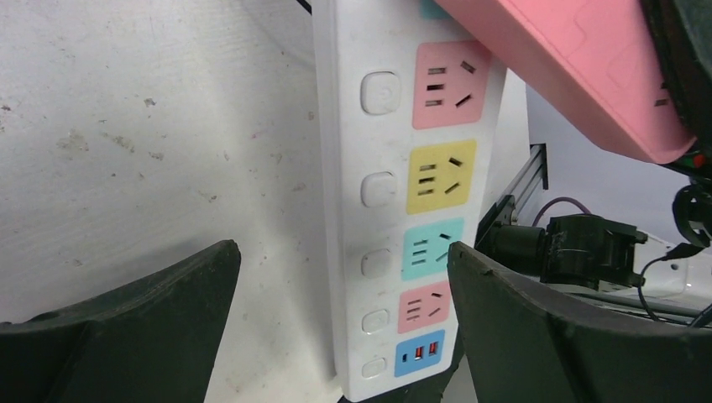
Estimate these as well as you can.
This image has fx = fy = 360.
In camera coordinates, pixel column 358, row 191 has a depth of 0.147 metres.
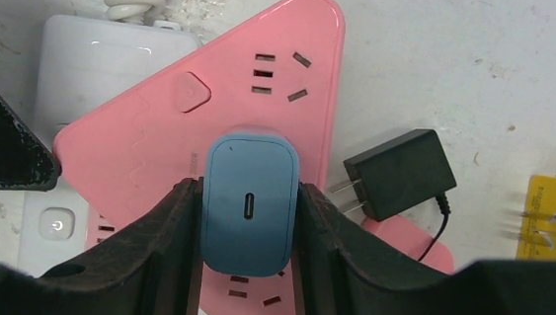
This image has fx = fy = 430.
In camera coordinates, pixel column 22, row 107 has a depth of 0.227 metres.
